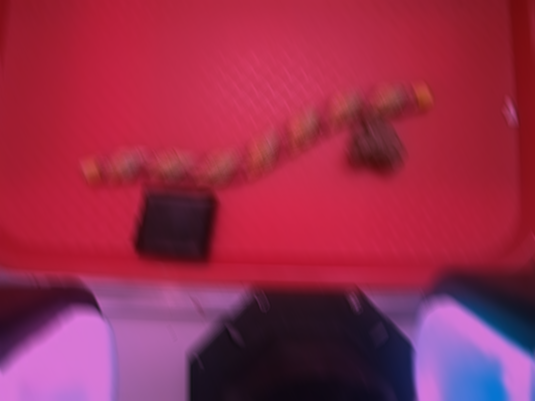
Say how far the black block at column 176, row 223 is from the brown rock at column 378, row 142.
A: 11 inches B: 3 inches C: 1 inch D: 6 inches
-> D: 6 inches
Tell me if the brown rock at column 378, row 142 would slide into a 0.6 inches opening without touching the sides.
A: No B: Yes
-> A: No
